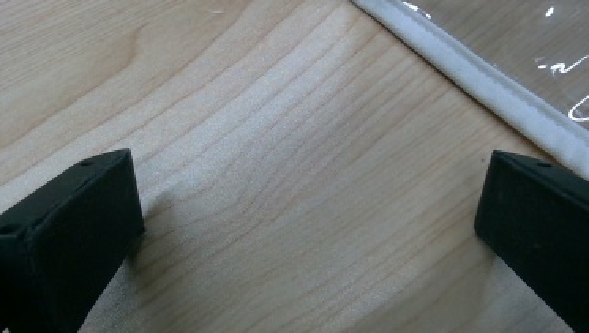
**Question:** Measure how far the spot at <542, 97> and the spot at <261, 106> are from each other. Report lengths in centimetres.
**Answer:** around 9.3 cm

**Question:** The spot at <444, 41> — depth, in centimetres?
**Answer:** around 11.7 cm

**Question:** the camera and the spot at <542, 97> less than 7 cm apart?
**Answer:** no

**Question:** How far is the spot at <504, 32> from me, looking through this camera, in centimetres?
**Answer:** around 12.7 cm

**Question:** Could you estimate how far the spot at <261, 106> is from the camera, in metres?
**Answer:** around 0.112 m

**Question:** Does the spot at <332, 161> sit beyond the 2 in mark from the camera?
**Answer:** yes

